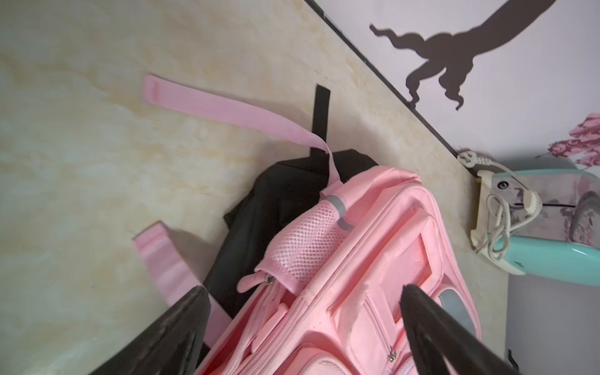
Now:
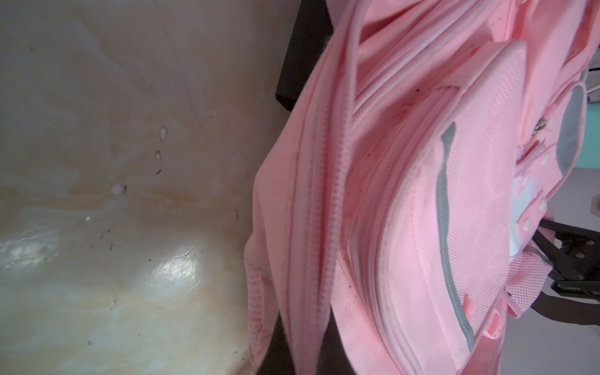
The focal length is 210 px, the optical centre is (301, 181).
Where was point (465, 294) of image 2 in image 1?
out of view
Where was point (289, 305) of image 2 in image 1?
moved
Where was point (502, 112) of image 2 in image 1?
out of view
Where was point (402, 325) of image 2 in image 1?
out of view
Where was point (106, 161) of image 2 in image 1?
out of view
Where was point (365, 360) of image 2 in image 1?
out of view
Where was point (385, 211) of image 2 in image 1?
out of view
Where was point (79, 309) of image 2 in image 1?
out of view
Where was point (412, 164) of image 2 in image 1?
out of view
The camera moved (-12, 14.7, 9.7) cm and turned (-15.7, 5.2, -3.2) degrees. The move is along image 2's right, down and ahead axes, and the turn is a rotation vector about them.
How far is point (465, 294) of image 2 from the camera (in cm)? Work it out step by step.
Match in image 1: out of view, so can't triangulate
Depth by eye: about 13.7 cm
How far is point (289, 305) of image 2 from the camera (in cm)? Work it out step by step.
Match in image 1: it moved, so can't triangulate
Depth by eye: about 6.5 cm
